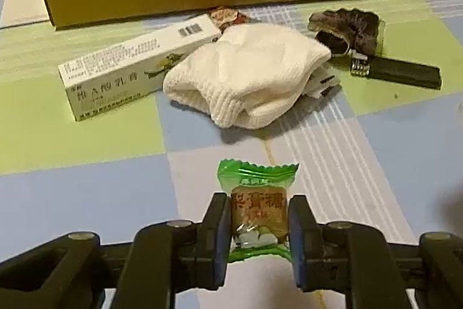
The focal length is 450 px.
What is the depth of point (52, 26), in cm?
39.5
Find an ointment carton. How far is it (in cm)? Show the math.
Pixel: (130, 69)
Edges: (134, 37), (154, 92)
Size in the image = √((154 - 134)² + (92 - 37)²) = 59 px
True size ≈ 4.6 cm
Distance = focal length · true size / size in the image = 450 · 4.6 / 59 = 35.1 cm
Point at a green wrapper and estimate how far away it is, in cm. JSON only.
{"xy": [260, 201], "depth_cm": 15.0}
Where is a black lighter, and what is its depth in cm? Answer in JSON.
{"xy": [401, 73], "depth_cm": 37.4}
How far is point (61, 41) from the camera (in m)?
0.383
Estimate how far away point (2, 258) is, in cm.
24.8
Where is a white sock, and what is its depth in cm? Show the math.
Pixel: (251, 81)
Edges: (209, 43), (291, 106)
Size in the image = √((291 - 209)² + (106 - 43)²) = 103 px
True size ≈ 7.5 cm
Distance = focal length · true size / size in the image = 450 · 7.5 / 103 = 32.8 cm
